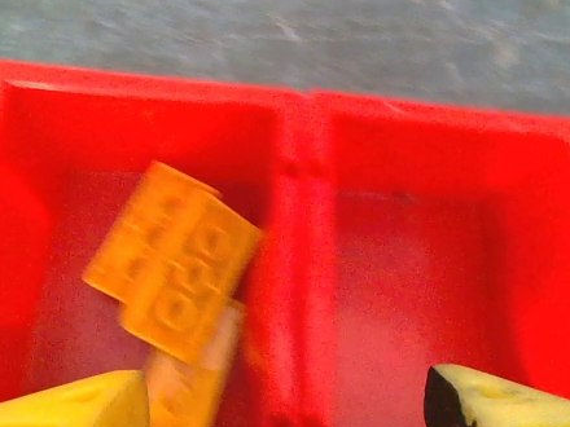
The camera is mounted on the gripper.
**Question:** What is the depth value of the spot at pixel (233, 331), in cm?
**Answer:** The camera is 22.6 cm from the spot at pixel (233, 331).

**Question:** Guess how far the spot at pixel (395, 132) is from the lens. Measure in cm.
**Answer:** Roughly 20.8 cm from the viewpoint.

**Question:** how far away is the spot at pixel (236, 246) from the camera in this shot
Measure in cm.
**Answer:** Around 22.0 cm.

**Question:** Measured from the camera, is the spot at pixel (39, 300) farther than the spot at pixel (553, 1)?
**Answer:** no

**Question:** Distance of the spot at pixel (205, 410) from the lens, in cm?
**Answer:** About 21.3 cm.

